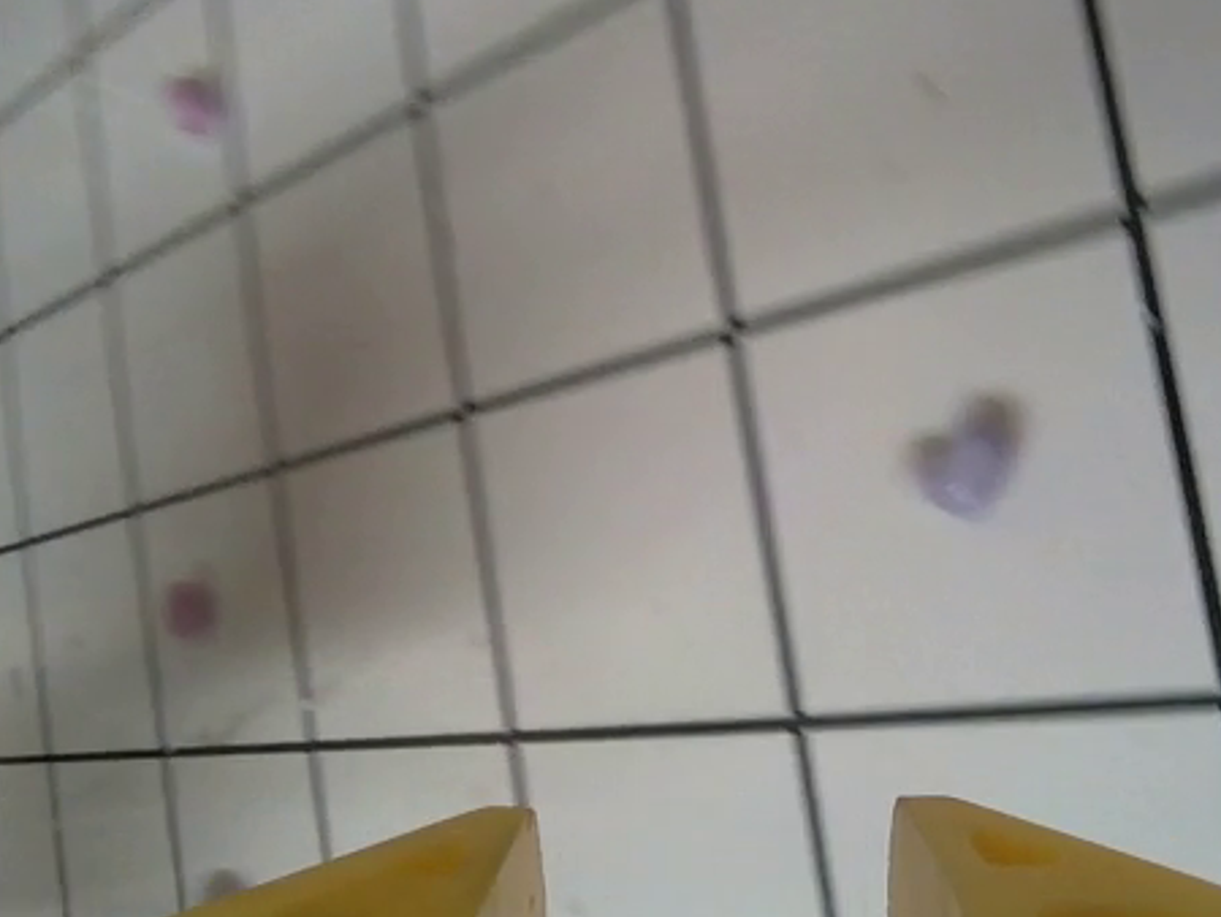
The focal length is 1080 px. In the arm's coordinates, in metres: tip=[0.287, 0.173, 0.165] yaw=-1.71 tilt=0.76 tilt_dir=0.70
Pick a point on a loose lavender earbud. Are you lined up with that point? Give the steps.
Loose lavender earbud: pixel (972, 457)
Spot straight below the gripper: (1150, 633)
Offset right in the picture ~ -0.037 m
Offset up in the picture ~ 0.037 m
Picture right, in the arm's axes = (cos(yaw), sin(yaw)) = (cos(-1.71), sin(-1.71)) = (-0.139, -0.990)
Picture up, in the arm's axes = (-sin(yaw), cos(yaw)) = (0.990, -0.139)
Move = offset right * picture right + offset up * picture up = -0.037 * (-0.139, -0.990) + 0.037 * (0.990, -0.139) = (0.042, 0.031) m
Target = tip + move = (0.287, 0.173) + (0.042, 0.031) = (0.329, 0.204) m
Length of the move = sqrt(0.042**2 + 0.031**2) = 0.052 m
Lined up (within 0.02 m)? 0.052 >= 0.02, so no
